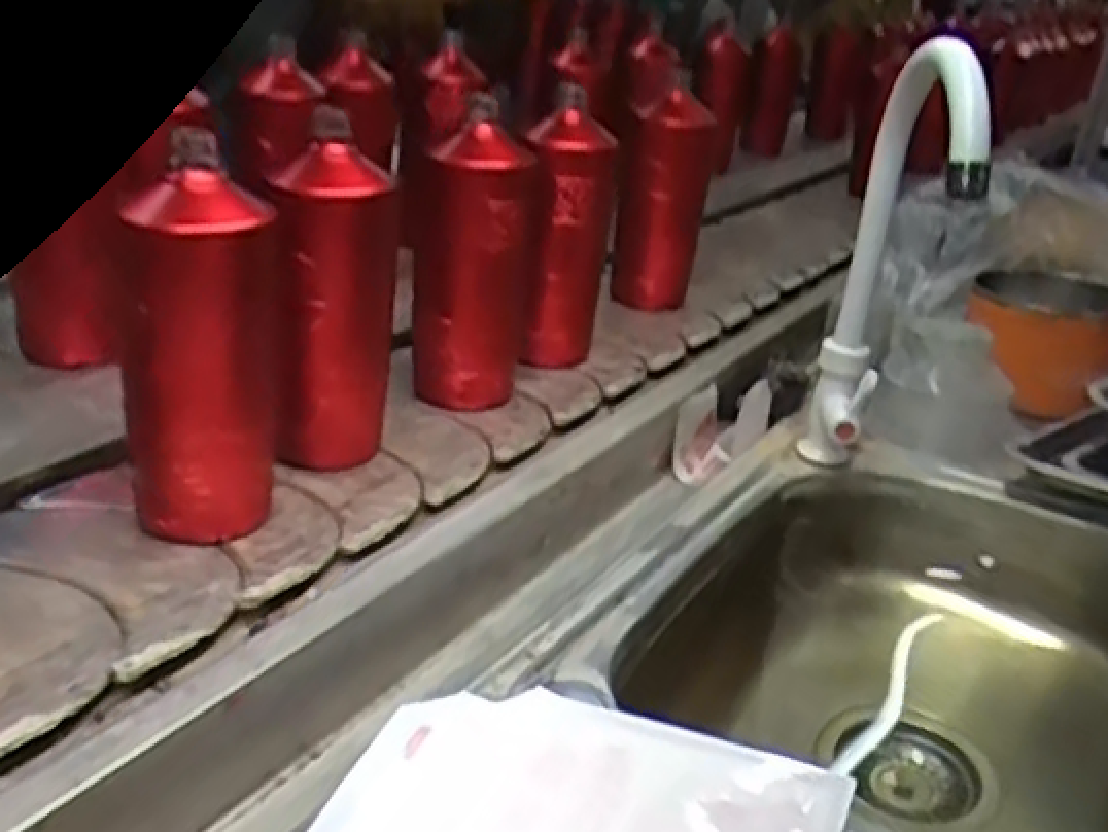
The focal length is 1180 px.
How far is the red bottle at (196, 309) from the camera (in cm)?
64.1
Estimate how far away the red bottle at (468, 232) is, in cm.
84.5
